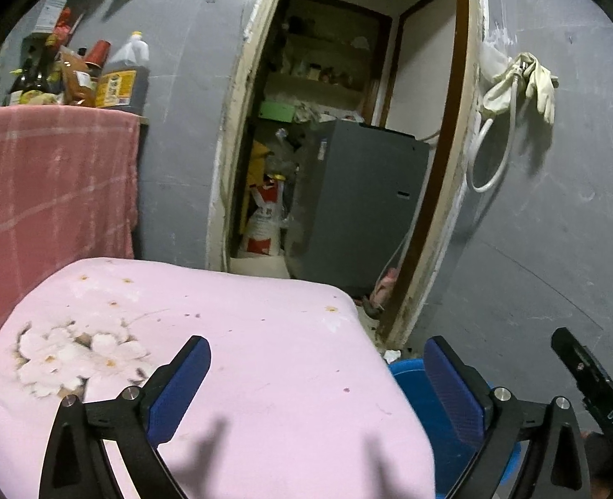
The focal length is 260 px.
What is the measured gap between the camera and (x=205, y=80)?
512 millimetres

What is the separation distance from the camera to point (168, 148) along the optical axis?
56.2cm

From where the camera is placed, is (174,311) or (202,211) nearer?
(174,311)

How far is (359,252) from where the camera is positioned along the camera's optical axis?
1195 mm

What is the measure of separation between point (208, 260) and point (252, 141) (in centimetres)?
98.6

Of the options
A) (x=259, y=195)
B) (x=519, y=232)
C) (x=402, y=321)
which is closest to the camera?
(x=519, y=232)

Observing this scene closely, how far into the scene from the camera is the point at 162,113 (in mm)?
520

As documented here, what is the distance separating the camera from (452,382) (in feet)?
0.25

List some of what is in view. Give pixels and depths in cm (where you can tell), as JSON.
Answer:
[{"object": "pink flowered cloth", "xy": [229, 360], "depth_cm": 21.1}, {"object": "bucket", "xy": [413, 385], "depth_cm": 37.2}, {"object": "hose", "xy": [513, 112]}, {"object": "red-clothed table", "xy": [54, 184]}]

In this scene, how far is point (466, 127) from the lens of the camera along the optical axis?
0.65m

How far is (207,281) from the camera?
33.0 cm

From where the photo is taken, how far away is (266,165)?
1.58 m

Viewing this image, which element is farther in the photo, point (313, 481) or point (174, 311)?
point (174, 311)

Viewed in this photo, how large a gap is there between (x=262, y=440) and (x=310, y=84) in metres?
2.03

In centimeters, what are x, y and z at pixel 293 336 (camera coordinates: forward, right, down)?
(25.6, -1.4, 9.0)

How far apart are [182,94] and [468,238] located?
100.4 centimetres

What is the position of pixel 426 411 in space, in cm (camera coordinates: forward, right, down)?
(37.9, 22.8, 30.6)

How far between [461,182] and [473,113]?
9.81 inches
